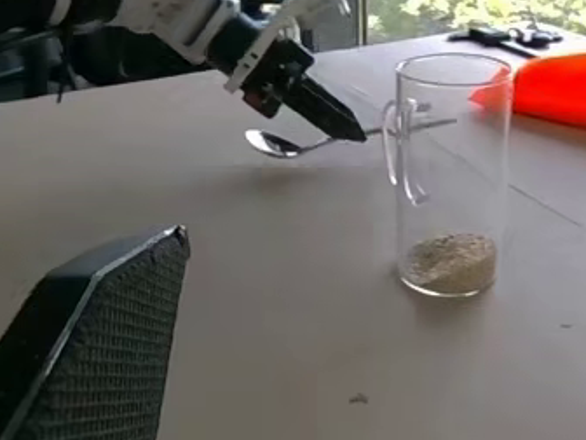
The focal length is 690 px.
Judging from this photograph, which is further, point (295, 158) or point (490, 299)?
point (295, 158)

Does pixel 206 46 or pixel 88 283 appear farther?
pixel 206 46

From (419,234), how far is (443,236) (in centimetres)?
1.5

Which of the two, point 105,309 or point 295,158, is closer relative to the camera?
point 105,309

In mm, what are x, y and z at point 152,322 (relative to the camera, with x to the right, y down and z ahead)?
(-17, 13, 90)

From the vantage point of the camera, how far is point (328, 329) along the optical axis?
382mm

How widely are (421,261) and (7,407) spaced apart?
0.354 meters

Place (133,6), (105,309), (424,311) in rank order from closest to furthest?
(105,309) < (424,311) < (133,6)

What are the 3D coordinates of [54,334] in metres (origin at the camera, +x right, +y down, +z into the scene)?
(-0.023, 0.012, 0.072)

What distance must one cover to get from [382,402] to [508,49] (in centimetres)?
64.9

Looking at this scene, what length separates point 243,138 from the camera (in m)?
0.626

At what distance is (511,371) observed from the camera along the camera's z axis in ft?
1.106

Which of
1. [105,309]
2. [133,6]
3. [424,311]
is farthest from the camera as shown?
[133,6]

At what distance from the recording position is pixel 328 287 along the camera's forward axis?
1.370ft

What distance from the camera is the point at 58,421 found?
0.220 feet

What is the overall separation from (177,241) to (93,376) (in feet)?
0.102

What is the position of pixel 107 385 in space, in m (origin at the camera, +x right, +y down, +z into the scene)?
(-0.019, 0.018, 0.076)

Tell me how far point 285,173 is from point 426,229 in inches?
7.26

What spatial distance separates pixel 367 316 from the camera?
389 mm

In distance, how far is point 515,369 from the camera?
13.31 inches

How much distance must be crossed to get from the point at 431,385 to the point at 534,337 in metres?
0.068

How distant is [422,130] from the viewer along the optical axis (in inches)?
14.74

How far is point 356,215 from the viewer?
0.487 m
